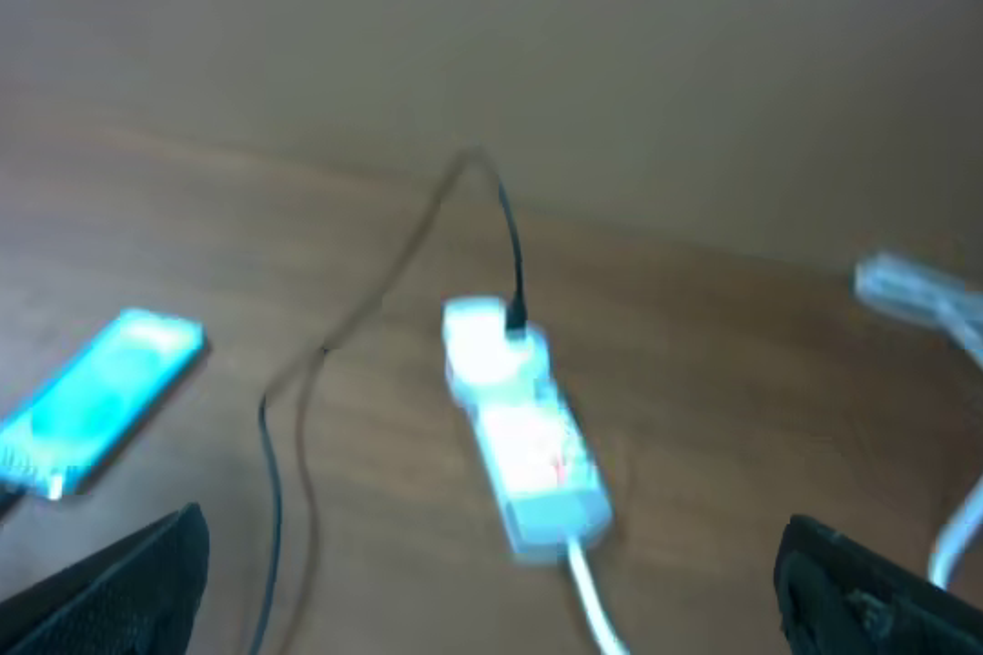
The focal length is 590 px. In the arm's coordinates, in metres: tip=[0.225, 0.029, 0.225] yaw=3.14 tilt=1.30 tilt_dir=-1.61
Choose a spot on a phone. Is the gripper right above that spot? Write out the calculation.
Phone: at (48, 446)
Going straight down, the gripper lands: below the image
Gap right in the image ≈ -0.238 m
Gap up in the image ≈ 0.172 m
Image right, in the arm's axes = (cos(yaw), sin(yaw)) = (cos(3.14), sin(3.14)) = (-1.000, 0.002)
Image up, in the arm's axes = (-sin(yaw), cos(yaw)) = (-0.002, -1.000)
Move = gap right × image right + gap up × image up = -0.238 × (-1.000, 0.002) + 0.172 × (-0.002, -1.000) = (0.238, -0.172) m
Goal = tip + move = (0.225, 0.029) + (0.238, -0.172) = (0.463, -0.143) m
Distance to move = √(0.238² + (-0.172)²) = 0.294 m
Lined up (within 0.02 m)? 0.294 ≥ 0.02, so no
